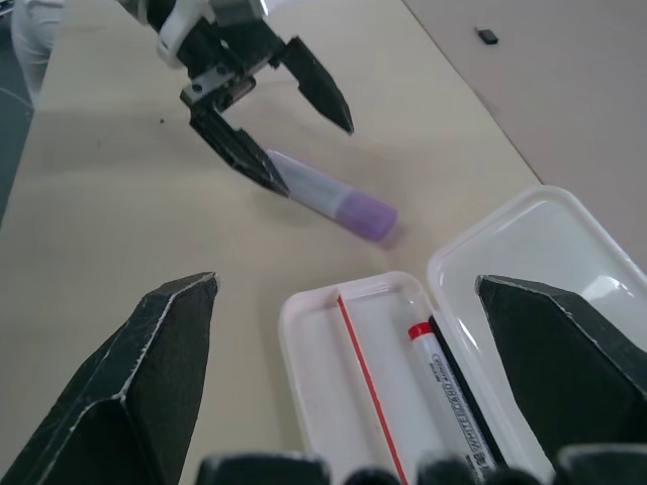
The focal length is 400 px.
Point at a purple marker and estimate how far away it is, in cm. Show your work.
Location: (360, 212)
Endpoints: (319, 212), (334, 180)
Size in the image = √((334 − 319)² + (212 − 180)²) = 35 px
True size ≈ 2.5 cm
Depth = focal length × true size / size in the image = 400 × 2.5 / 35 = 28.6 cm
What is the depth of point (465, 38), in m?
0.432
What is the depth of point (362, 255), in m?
0.263
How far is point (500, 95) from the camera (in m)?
0.373
